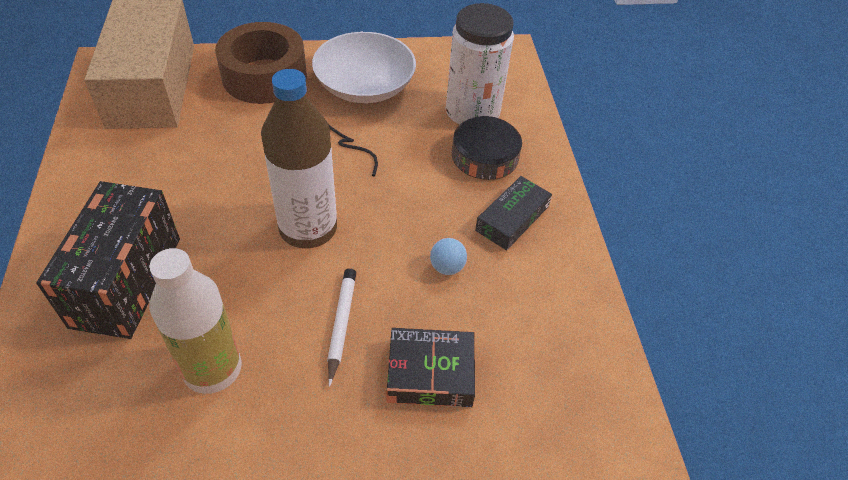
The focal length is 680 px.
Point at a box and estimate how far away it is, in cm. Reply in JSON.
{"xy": [109, 260], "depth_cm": 63.5}
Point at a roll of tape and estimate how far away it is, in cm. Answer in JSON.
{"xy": [255, 49], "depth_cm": 94.6}
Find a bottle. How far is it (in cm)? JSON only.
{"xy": [193, 323], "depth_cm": 55.4}
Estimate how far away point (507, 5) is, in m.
2.74
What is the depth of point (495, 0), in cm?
276.1
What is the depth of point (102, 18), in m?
2.56
